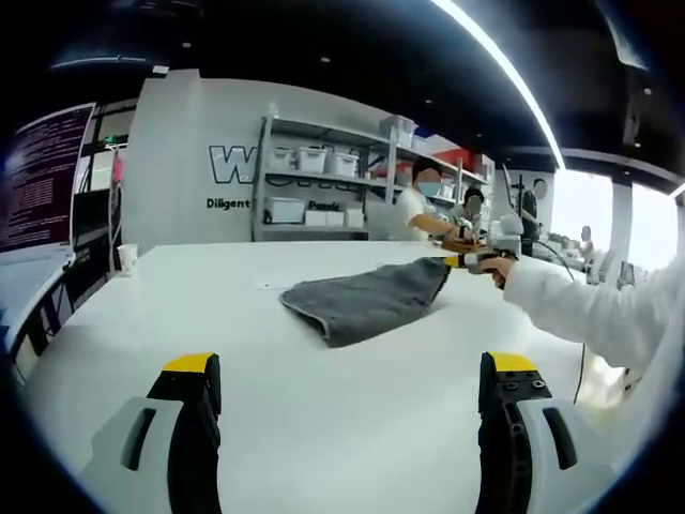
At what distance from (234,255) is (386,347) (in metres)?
0.678

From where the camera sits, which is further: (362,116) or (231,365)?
(362,116)

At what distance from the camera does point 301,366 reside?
0.861 feet

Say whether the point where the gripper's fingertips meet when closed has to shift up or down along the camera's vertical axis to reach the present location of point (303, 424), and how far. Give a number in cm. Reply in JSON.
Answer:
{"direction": "down", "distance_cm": 11.2}

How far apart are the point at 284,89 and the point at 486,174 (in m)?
4.492

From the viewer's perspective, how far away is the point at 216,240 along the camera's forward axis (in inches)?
92.83

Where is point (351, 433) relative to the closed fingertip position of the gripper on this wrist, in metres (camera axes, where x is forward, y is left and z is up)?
(0.044, -0.007, -0.118)

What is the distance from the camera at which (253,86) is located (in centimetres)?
208.9

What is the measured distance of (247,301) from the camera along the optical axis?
428 mm

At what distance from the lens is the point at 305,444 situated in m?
0.149

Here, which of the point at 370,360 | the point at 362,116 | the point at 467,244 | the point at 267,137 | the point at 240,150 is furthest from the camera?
the point at 362,116

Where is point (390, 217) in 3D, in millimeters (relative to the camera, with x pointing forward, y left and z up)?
(1889, -363, 327)

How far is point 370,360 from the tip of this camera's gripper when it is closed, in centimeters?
19.2

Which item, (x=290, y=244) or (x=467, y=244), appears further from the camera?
(x=467, y=244)

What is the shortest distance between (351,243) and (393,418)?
1065 mm

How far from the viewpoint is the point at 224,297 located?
0.429 m

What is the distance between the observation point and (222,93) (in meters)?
1.916

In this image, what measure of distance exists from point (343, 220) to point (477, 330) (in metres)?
2.492

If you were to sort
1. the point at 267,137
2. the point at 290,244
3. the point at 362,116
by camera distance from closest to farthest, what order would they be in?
the point at 290,244
the point at 267,137
the point at 362,116

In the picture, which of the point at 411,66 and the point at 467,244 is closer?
the point at 467,244

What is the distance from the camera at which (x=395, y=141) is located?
2542mm

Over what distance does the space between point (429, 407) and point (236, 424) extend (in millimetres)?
204

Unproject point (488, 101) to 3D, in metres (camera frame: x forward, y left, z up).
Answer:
(2.381, -2.191, 2.407)

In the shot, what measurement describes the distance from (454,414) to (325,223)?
2.490m

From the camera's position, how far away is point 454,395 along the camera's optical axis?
0.701ft

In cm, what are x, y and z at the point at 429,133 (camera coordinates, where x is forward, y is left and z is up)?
(375.6, -160.6, 240.1)

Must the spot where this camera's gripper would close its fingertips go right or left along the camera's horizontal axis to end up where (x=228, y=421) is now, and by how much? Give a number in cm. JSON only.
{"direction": "left", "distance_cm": 11.3}
